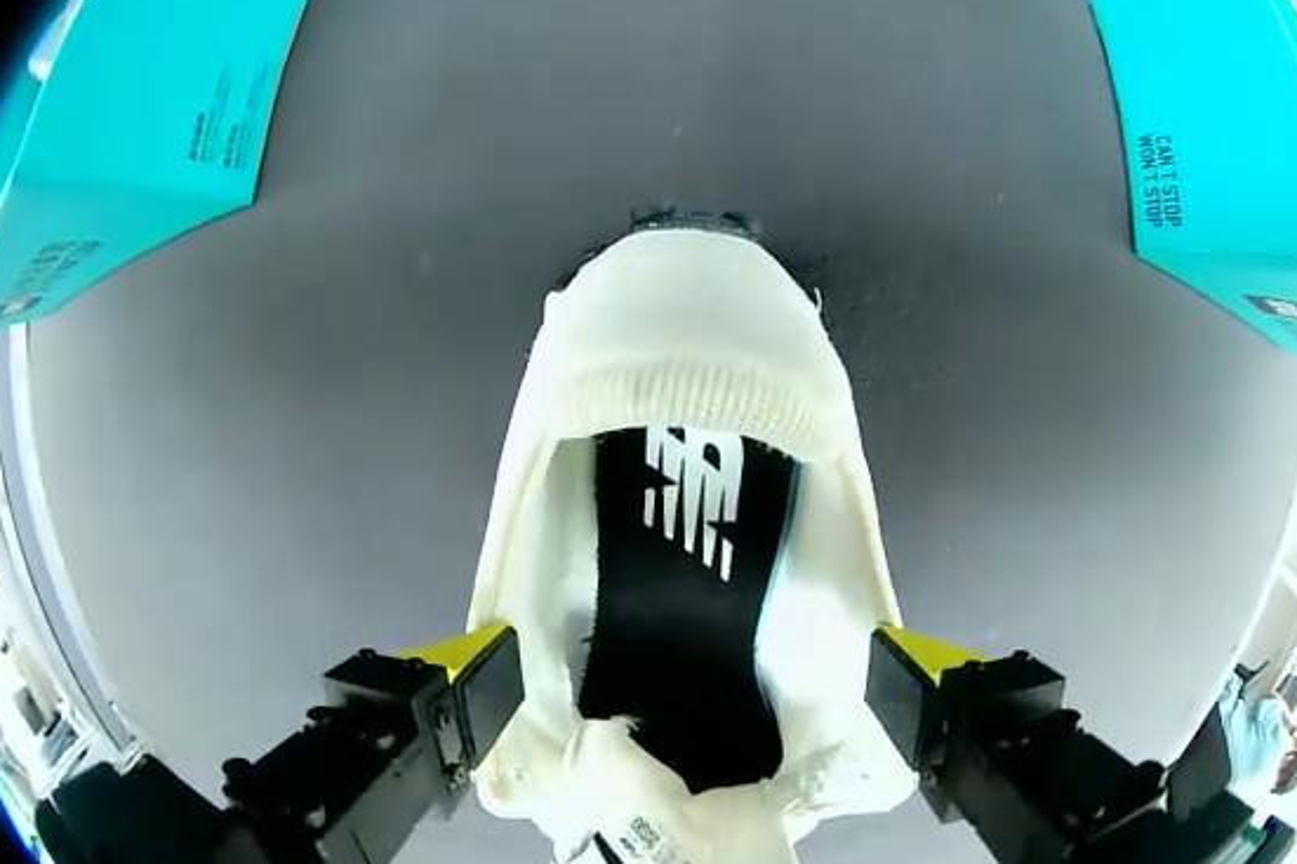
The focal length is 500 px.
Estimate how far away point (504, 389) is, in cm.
16.7
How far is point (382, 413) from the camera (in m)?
0.165
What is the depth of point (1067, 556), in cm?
21.5
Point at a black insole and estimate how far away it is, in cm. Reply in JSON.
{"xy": [693, 502], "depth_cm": 14.3}
